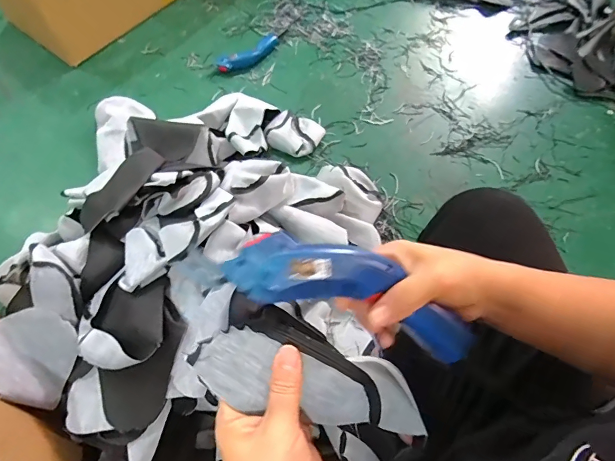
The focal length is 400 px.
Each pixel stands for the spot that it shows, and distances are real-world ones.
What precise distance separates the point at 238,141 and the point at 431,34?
748mm

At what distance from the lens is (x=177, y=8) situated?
1.32 meters

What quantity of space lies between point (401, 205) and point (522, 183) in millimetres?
307

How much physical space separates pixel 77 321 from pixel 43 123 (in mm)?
743

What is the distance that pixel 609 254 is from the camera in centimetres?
87.8

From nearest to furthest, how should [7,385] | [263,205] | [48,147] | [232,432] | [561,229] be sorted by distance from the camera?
[232,432] < [7,385] < [263,205] < [561,229] < [48,147]

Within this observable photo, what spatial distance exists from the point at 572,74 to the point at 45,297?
4.565ft

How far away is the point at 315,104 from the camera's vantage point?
112.5 centimetres

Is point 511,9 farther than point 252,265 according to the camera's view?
Yes

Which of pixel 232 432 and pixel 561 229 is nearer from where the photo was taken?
pixel 232 432

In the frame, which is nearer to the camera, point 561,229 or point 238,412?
point 238,412

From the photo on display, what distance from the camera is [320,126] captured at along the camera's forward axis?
1074 mm

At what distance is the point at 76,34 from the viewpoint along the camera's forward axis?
1.12 m

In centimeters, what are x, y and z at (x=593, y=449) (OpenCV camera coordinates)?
(17.4, 13.3, 24.1)

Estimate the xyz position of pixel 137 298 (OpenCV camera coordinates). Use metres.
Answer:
(-0.257, 0.104, 0.599)

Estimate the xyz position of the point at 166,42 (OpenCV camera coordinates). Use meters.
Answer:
(-0.449, -0.600, 1.259)

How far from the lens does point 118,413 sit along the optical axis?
57.4cm

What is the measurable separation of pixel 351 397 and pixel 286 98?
0.99 metres

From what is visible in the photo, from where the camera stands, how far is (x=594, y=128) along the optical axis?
106.2cm

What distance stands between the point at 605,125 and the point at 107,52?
4.780 feet

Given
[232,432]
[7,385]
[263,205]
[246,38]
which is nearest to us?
[232,432]

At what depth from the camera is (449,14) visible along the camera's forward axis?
130.2 cm

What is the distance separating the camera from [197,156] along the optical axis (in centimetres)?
91.4
